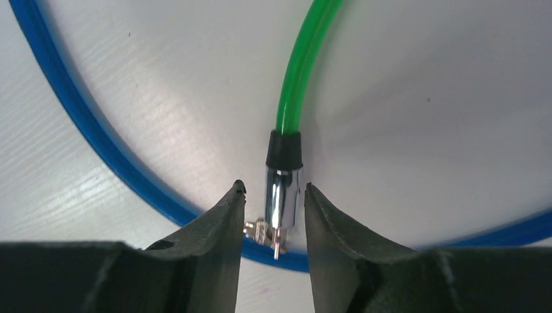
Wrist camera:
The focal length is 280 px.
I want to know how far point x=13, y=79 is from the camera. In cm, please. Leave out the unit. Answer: 17.9
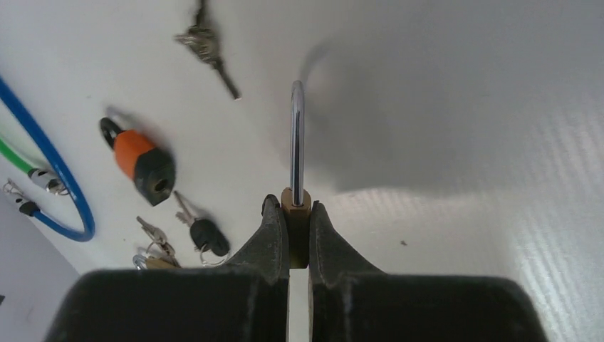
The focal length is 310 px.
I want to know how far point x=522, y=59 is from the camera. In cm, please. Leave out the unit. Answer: 8.7
